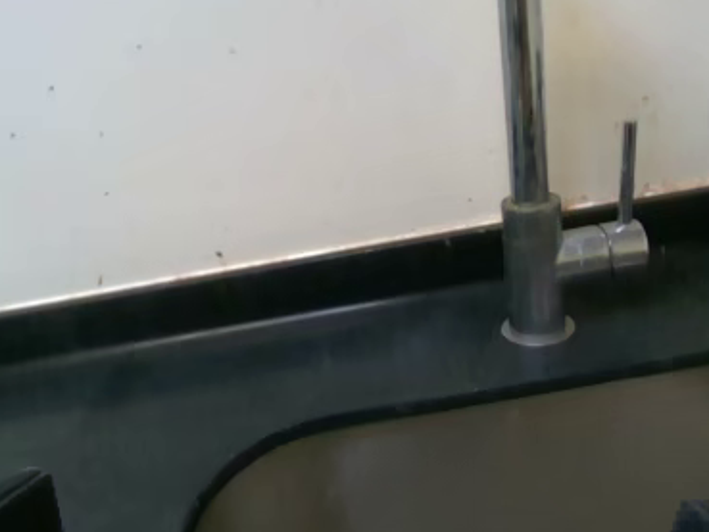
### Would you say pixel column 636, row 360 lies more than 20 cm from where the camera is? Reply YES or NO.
YES

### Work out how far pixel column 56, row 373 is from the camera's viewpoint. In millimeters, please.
The depth of pixel column 56, row 373 is 490 mm.

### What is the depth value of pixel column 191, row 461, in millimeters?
Pixel column 191, row 461 sits 362 mm from the camera.

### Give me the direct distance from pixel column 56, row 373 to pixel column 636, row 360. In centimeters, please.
Between pixel column 56, row 373 and pixel column 636, row 360, the distance is 42.0 cm.

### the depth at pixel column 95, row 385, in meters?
In this image, the depth of pixel column 95, row 385 is roughly 0.465 m.

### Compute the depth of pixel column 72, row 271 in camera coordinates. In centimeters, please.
The camera sees pixel column 72, row 271 at a depth of 50.1 cm.

